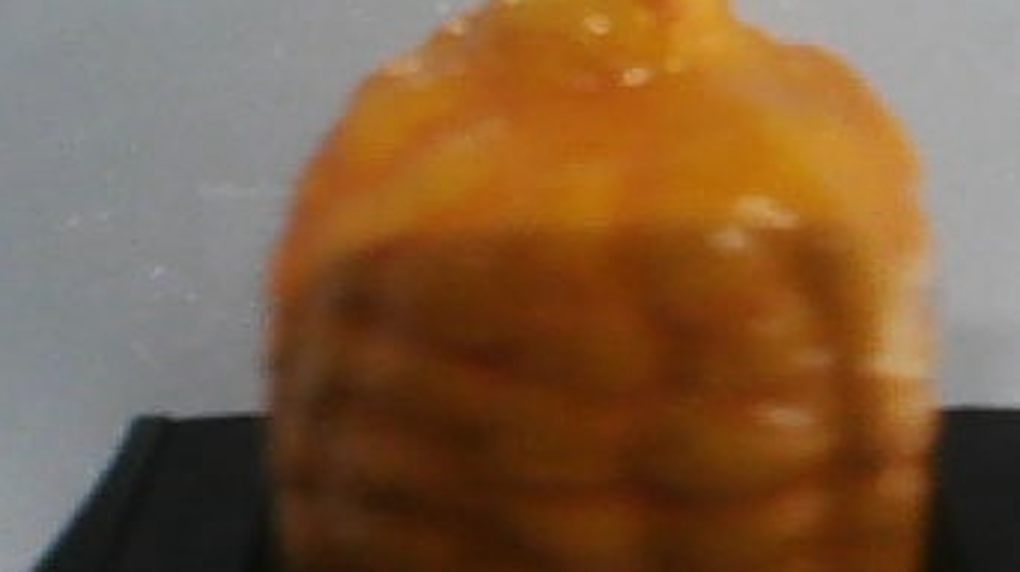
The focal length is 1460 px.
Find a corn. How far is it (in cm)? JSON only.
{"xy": [600, 341], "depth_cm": 8.3}
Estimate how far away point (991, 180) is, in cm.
12.0
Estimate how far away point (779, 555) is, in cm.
8.7
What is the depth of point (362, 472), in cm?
8.8
